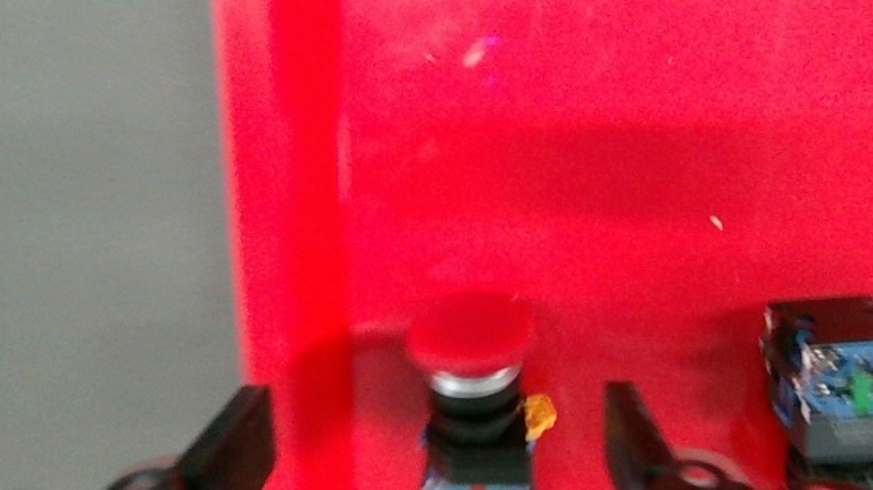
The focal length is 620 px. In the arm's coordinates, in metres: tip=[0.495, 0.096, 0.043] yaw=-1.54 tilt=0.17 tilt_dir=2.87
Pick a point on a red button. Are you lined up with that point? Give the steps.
Red button: at (469, 332)
Where the gripper would land: (448, 388)
Error right in the image ≈ 0.005 m
Error up in the image ≈ 0.010 m
Image right, in the arm's axes = (cos(yaw), sin(yaw)) = (cos(-1.54), sin(-1.54)) = (0.031, -1.000)
Image up, in the arm's axes = (-sin(yaw), cos(yaw)) = (1.000, 0.031)
Move = error right * image right + error up * image up = 0.005 * (0.031, -1.000) + 0.010 * (1.000, 0.031) = (0.010, -0.005) m
New position = tip + move = (0.495, 0.096) + (0.010, -0.005) = (0.505, 0.091) m
Length of the move = sqrt(0.010^2 + (-0.005)^2) = 0.011 m
Lined up (within 0.02 m)? 0.011 < 0.02, so yes
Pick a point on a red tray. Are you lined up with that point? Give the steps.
Red tray: at (630, 68)
Where the gripper would land: (448, 388)
Error right in the image ≈ 0.053 m
Error up in the image ≈ 0.091 m
Image right, in the arm's axes = (cos(yaw), sin(yaw)) = (cos(-1.54), sin(-1.54)) = (0.031, -1.000)
Image up, in the arm's axes = (-sin(yaw), cos(yaw)) = (1.000, 0.031)
Move = error right * image right + error up * image up = 0.053 * (0.031, -1.000) + 0.091 * (1.000, 0.031) = (0.093, -0.050) m
New position = tip + move = (0.495, 0.096) + (0.093, -0.050) = (0.588, 0.046) m
Length of the move = sqrt(0.093^2 + (-0.050)^2) = 0.106 m
Lined up (within 0.02 m)? 0.106 >= 0.02, so no
